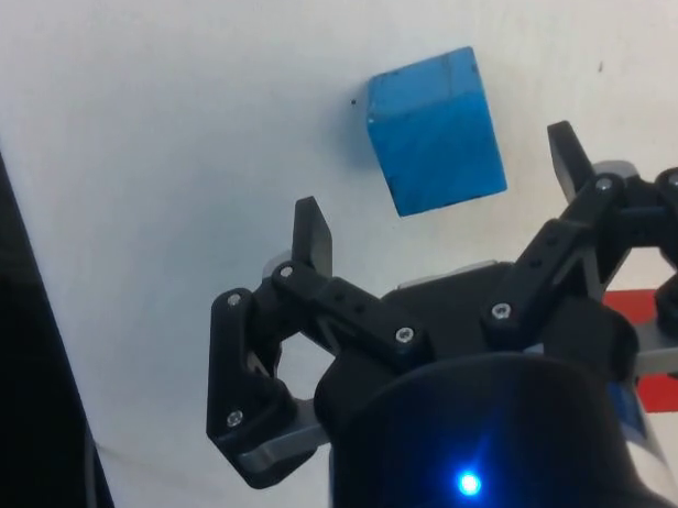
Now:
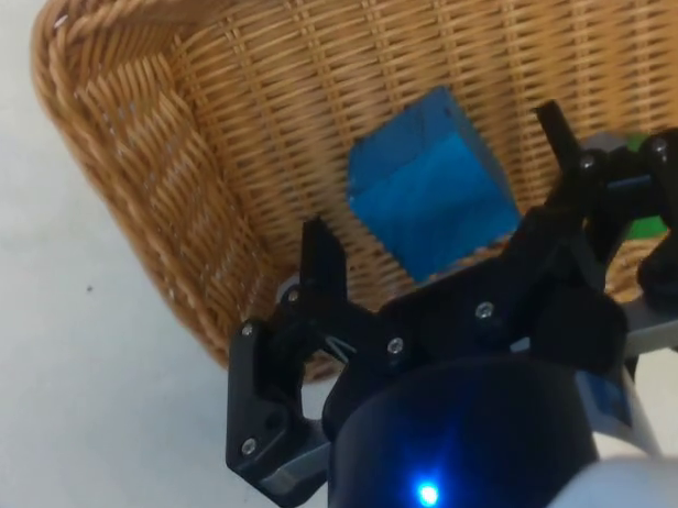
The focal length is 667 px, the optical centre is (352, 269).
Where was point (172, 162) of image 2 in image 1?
out of view
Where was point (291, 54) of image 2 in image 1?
out of view
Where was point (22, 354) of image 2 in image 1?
out of view
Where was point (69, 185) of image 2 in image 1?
out of view
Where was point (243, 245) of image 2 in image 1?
out of view
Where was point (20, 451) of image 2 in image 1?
out of view
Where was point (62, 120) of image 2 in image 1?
out of view
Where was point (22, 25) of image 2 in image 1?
out of view
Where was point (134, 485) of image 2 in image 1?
[204, 29]
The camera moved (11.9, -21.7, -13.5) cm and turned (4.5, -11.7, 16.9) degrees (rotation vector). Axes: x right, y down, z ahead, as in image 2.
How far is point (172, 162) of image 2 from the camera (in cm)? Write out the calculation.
Same point in image 1: out of view, so can't triangulate
Depth ≈ 28.3 cm
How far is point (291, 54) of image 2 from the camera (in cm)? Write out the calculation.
Same point in image 1: out of view, so can't triangulate
Depth ≈ 27.7 cm
